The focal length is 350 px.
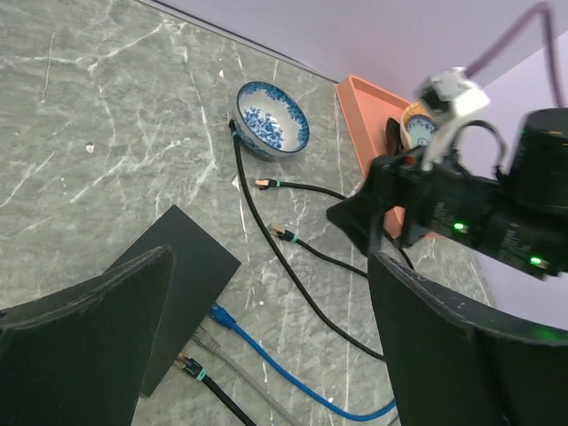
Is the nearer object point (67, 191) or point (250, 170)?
point (67, 191)

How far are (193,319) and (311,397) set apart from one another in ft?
0.57

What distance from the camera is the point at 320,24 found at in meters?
0.62

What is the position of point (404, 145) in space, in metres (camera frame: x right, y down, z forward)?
(0.216, -0.125, 0.617)

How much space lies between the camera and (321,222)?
531 mm

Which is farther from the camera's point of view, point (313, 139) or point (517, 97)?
point (517, 97)

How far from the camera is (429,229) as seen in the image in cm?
31.4

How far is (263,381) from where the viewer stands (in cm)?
37.4

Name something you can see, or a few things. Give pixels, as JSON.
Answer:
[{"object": "blue cable", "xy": [257, 348]}]

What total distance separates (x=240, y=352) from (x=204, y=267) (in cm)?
10.1

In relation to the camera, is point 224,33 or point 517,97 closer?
point 224,33

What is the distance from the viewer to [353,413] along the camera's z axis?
42.2 centimetres

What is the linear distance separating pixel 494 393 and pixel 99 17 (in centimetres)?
56.4

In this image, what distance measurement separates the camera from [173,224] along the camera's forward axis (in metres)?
0.36

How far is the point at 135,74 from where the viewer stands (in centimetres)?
44.7

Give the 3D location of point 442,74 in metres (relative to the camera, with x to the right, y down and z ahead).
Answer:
(0.125, -0.110, 0.269)

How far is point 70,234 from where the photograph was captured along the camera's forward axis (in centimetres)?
32.6

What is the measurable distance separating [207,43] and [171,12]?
6.9 cm
